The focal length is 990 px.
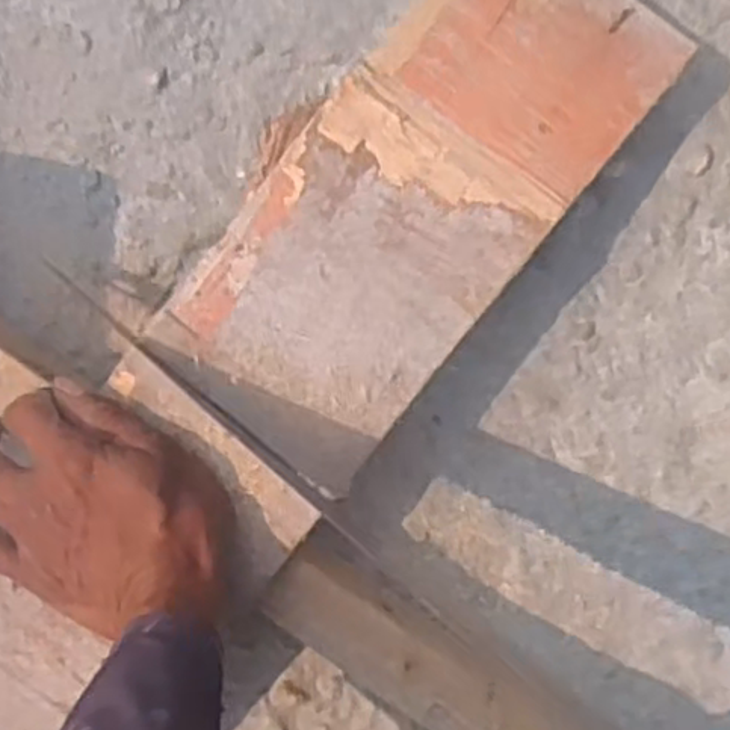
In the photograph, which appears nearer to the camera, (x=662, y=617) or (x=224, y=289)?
(x=224, y=289)

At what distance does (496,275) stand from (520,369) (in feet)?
0.27

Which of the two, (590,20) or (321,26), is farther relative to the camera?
(321,26)

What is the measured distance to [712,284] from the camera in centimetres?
55.8

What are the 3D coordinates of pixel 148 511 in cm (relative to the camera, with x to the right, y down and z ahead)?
(-10.2, 6.9, 46.0)

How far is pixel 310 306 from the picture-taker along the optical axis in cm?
50.5

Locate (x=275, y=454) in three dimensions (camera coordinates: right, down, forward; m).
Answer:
(-0.045, 0.045, 0.498)

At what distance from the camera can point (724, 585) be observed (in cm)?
56.2

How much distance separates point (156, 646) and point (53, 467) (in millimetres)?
118

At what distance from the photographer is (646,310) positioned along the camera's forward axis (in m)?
0.56

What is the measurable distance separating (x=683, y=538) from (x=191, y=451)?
0.940ft

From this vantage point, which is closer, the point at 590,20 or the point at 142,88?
the point at 590,20

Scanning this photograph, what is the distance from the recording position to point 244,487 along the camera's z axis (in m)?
0.49

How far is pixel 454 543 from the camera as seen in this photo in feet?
1.85

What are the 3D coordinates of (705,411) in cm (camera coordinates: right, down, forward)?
(19.3, 2.7, 56.3)

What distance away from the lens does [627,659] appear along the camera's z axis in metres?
0.56

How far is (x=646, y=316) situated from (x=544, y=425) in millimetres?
84

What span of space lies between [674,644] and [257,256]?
0.32 m

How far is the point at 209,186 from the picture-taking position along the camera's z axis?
23.24 inches

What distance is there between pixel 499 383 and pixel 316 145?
0.17 metres

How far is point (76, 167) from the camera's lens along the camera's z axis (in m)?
0.59
